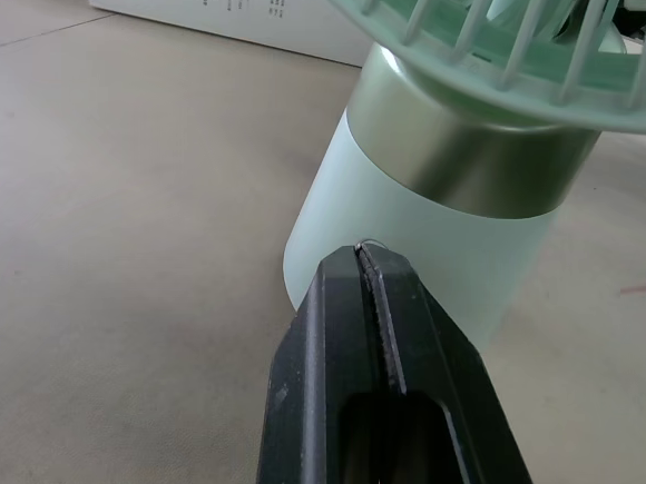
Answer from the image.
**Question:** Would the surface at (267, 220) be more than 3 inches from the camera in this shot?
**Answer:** yep

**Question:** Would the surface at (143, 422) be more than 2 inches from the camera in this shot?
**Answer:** yep

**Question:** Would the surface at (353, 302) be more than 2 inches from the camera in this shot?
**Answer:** yep

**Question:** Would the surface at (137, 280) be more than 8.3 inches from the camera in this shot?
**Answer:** nope

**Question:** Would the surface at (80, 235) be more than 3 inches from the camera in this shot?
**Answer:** yep

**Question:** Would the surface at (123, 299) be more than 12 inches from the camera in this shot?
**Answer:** nope

